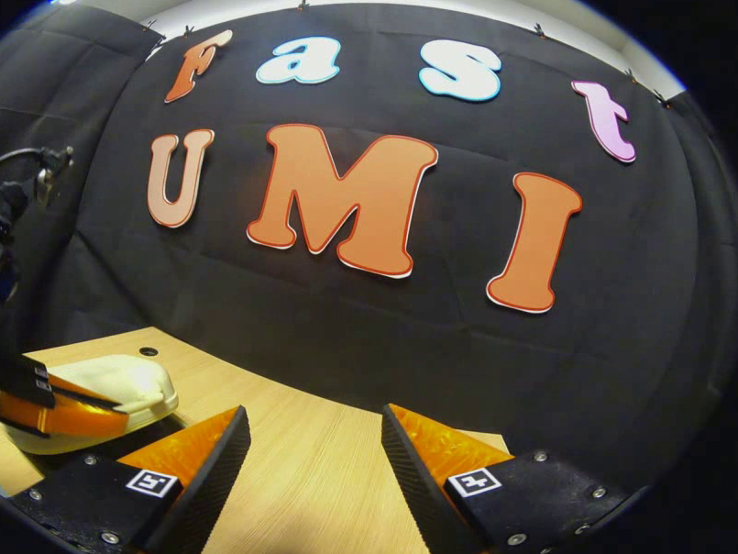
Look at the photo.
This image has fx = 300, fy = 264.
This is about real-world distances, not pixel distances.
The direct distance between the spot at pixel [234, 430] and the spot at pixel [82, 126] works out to 120.2 centimetres.
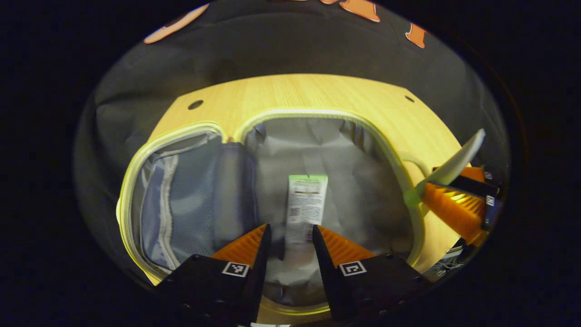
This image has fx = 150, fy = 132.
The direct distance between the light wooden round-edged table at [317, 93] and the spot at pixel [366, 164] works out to 28.2 centimetres.
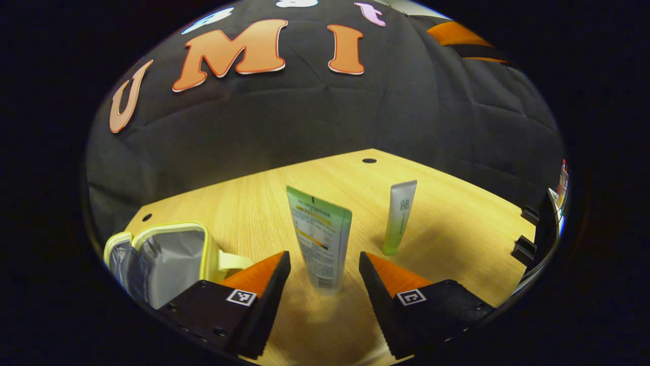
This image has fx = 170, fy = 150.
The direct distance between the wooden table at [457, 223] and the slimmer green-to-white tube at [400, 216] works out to 20.5 centimetres.
